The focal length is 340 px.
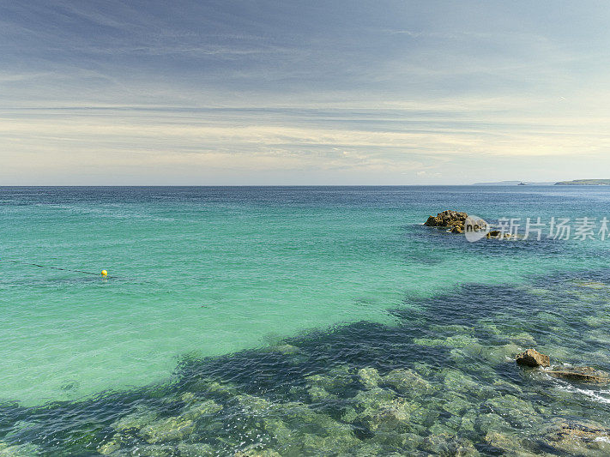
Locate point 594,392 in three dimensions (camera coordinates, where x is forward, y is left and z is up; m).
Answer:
(14.17, -12.16, -6.88)

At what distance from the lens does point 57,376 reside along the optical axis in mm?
16743

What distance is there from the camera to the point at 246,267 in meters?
37.7

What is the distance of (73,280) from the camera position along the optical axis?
32.1 metres

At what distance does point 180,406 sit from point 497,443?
12.0m

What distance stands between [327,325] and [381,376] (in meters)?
6.67

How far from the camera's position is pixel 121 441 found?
1239 cm

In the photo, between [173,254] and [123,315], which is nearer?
[123,315]

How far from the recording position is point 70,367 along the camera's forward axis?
57.7 feet

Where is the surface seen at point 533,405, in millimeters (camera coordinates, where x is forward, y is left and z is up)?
(13522, -9103, -7056)

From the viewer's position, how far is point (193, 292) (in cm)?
2923

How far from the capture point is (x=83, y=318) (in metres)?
23.7

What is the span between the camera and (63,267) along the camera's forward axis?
122 ft

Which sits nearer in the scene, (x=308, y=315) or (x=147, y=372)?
(x=147, y=372)

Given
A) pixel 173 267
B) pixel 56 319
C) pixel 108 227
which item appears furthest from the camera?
pixel 108 227

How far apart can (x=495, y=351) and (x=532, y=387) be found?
3.20 meters

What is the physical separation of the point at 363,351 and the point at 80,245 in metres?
46.4

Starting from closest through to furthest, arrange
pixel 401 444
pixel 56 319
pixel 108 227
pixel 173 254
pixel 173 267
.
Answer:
pixel 401 444 < pixel 56 319 < pixel 173 267 < pixel 173 254 < pixel 108 227

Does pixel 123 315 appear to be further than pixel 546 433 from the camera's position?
Yes

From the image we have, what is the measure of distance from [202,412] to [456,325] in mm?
15628

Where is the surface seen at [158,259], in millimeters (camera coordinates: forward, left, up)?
(41218, 17407, -3709)

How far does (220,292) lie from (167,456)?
17835 mm

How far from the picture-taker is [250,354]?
18.7m
